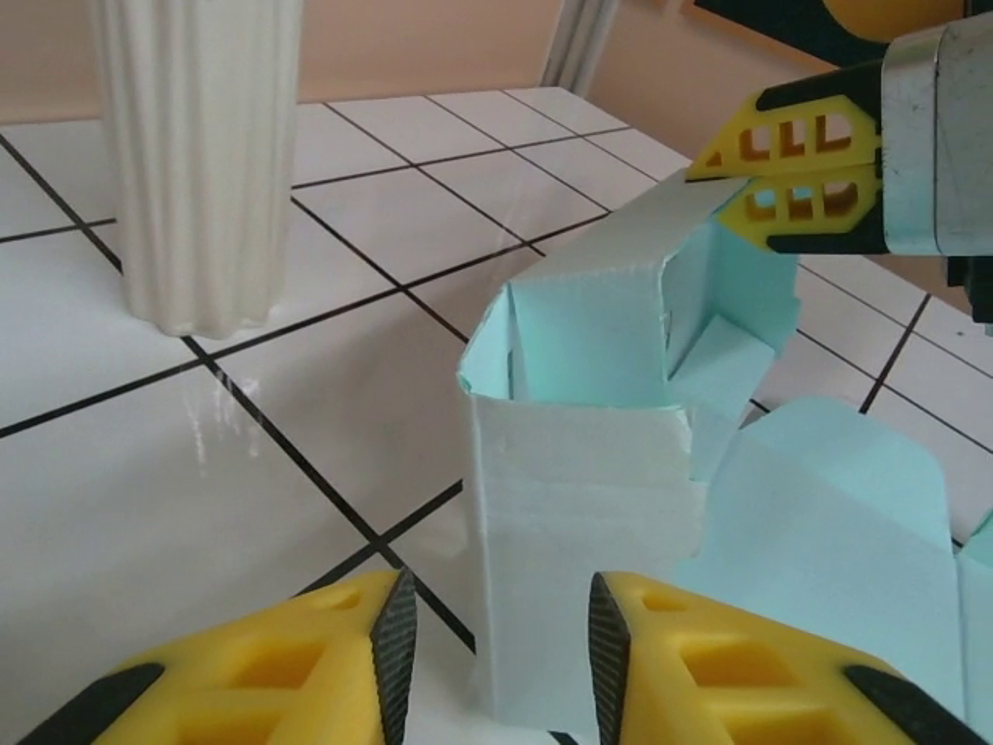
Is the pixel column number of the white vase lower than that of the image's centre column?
yes
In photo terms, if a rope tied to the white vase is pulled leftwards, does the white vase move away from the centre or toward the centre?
away from the centre
